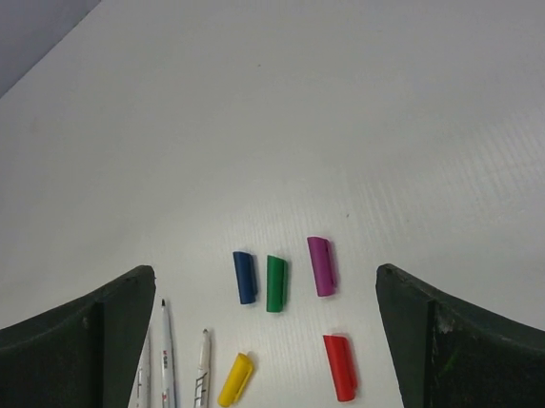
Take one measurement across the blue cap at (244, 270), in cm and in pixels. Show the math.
Actual span ≈ 4.0 cm
Edge pixels: (242, 252), (250, 303)
Span in the image = √((250 - 242)² + (303 - 252)²) = 52 px
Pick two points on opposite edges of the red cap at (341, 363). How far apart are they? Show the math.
Actual span ≈ 4.0 cm
Edge pixels: (335, 334), (349, 399)
Span in the image = √((349 - 335)² + (399 - 334)²) = 66 px
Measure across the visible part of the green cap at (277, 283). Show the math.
Actual span ≈ 4.0 cm
Edge pixels: (277, 257), (277, 312)
Span in the image = 312 - 257 = 55 px
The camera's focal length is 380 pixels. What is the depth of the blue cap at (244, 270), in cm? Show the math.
Distance from the camera = focal length × actual span / span in the image = 380 × 4.0 / 52 = 29.2 cm
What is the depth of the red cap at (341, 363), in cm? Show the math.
Distance from the camera = focal length × actual span / span in the image = 380 × 4.0 / 66 = 23.0 cm
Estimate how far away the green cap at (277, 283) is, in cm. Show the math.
Distance from the camera = focal length × actual span / span in the image = 380 × 4.0 / 55 = 27.6 cm
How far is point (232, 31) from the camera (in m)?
0.351
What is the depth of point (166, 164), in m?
0.371
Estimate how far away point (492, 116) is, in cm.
21.9
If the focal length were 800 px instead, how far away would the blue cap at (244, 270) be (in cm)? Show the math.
Distance from the camera = focal length × actual span / span in the image = 800 × 4.0 / 52 = 61.5 cm
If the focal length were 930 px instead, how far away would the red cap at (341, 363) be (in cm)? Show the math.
Distance from the camera = focal length × actual span / span in the image = 930 × 4.0 / 66 = 56.4 cm
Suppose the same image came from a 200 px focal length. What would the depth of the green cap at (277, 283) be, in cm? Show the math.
Distance from the camera = focal length × actual span / span in the image = 200 × 4.0 / 55 = 14.5 cm
